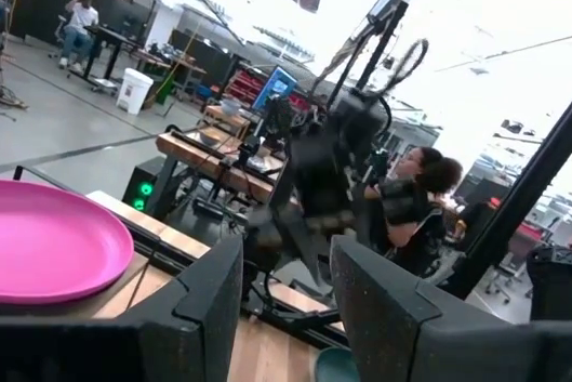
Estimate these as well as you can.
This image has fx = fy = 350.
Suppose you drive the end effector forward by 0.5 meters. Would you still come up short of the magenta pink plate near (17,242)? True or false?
False
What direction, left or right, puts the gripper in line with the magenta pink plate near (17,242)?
left
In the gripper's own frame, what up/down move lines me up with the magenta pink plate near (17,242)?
0.108 meters down
